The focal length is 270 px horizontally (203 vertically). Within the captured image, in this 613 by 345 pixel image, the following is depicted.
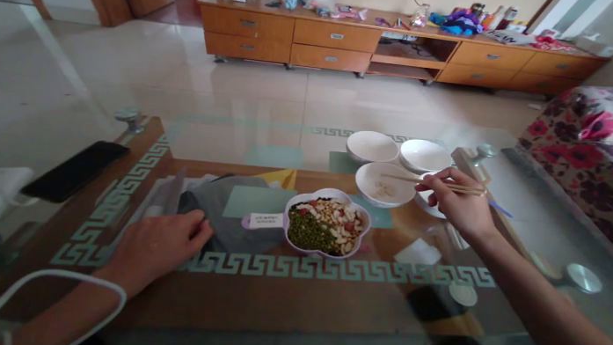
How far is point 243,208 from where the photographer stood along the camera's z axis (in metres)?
0.549

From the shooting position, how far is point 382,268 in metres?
0.495

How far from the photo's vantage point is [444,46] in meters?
1.864

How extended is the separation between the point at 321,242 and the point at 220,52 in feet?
5.710

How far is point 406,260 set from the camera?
33.64 inches

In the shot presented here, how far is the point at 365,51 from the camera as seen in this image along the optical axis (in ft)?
4.925

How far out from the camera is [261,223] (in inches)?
18.57

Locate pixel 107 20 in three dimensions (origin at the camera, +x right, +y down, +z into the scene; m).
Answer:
(-1.589, -1.576, 1.957)

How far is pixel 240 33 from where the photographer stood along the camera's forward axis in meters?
1.436

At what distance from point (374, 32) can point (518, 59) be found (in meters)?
1.047

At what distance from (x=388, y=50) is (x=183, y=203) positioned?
1.767 meters

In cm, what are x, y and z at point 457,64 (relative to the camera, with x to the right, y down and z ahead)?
(101.4, -94.1, 160.0)

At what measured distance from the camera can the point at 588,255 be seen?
1.032m

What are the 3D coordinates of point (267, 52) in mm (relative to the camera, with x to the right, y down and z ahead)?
(-258, -998, 1575)

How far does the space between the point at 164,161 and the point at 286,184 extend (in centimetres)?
41.9

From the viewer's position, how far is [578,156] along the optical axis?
3.312 feet
